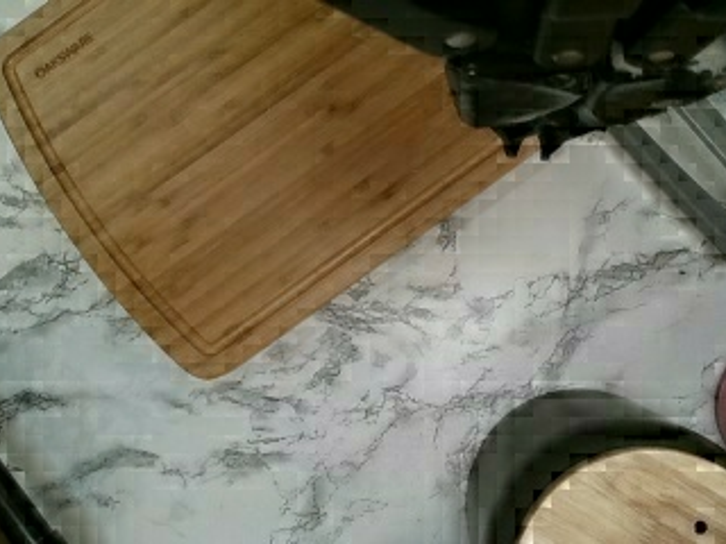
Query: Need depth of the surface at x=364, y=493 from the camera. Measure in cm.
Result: I'd estimate 50.7 centimeters.
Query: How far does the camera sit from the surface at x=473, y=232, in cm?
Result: 50.6 centimeters, roughly.
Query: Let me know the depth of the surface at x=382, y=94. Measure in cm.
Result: Close to 49.8 centimeters.
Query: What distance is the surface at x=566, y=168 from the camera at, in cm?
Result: I'd estimate 50.2 centimeters.
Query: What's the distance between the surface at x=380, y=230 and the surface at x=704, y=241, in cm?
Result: I get 23.4 centimeters.
